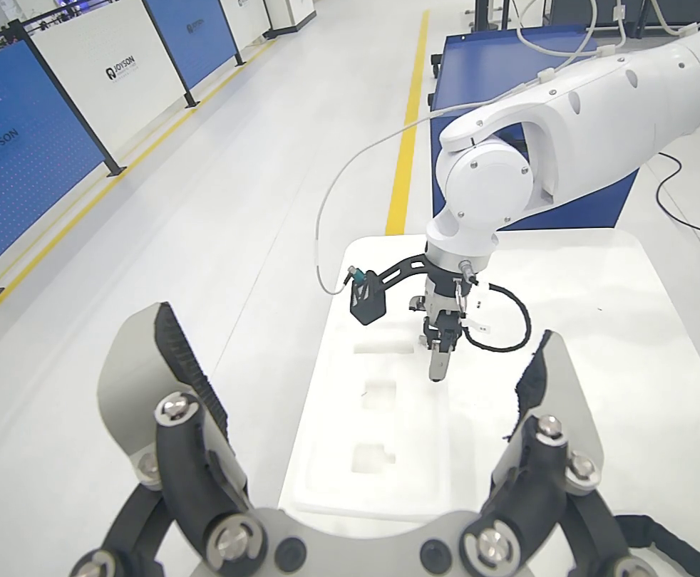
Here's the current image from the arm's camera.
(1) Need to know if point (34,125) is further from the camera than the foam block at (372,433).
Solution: Yes.
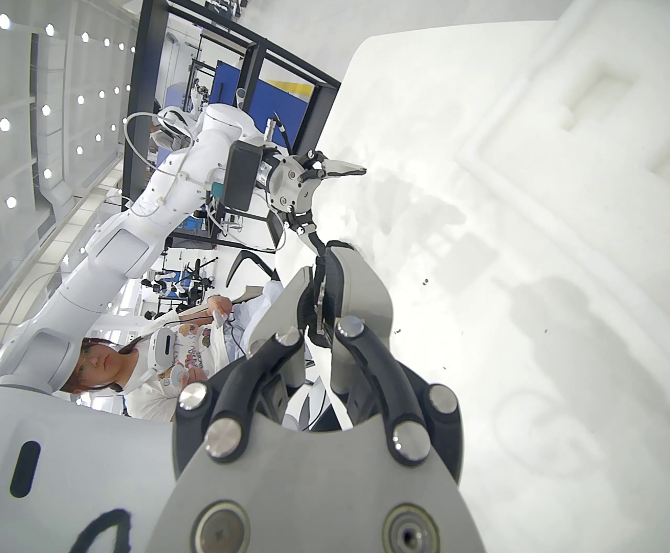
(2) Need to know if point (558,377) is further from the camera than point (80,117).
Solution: No.
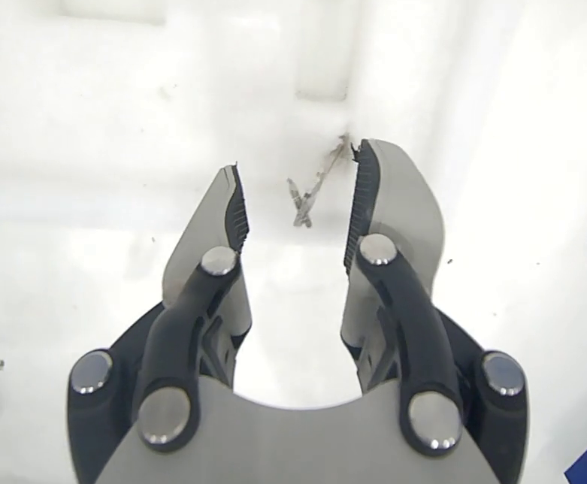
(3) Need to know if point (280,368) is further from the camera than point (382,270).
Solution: Yes.
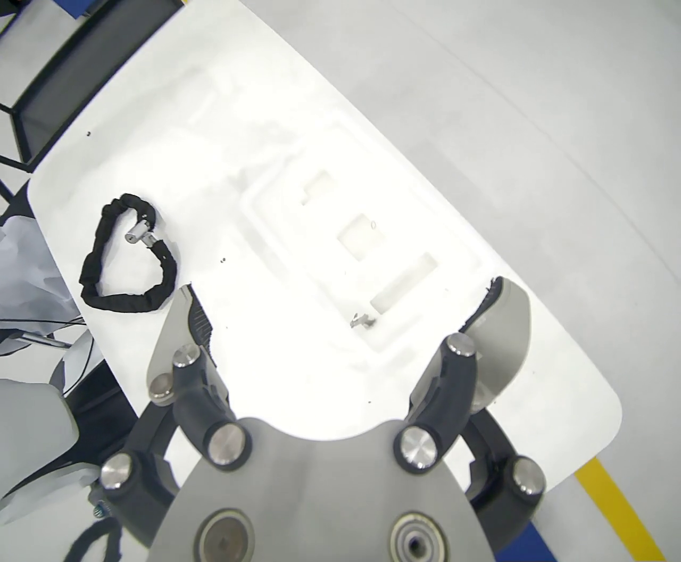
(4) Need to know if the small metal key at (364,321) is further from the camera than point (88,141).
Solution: No.
